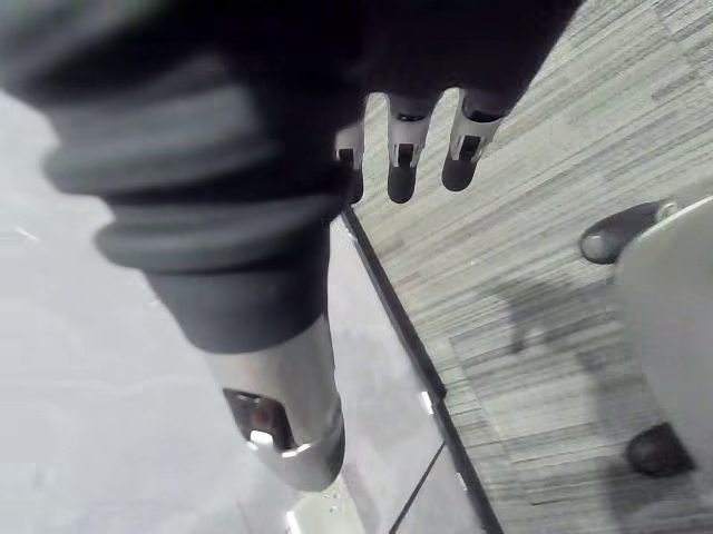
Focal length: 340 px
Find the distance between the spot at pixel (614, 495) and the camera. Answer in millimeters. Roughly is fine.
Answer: roughly 519mm
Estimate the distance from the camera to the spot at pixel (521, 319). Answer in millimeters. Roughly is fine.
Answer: roughly 574mm
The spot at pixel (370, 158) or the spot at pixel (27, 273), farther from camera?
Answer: the spot at pixel (370, 158)
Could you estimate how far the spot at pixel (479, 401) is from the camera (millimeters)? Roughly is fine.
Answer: roughly 619mm
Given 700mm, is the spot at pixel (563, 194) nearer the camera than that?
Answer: yes
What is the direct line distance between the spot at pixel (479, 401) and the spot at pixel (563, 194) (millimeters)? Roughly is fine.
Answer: roughly 382mm
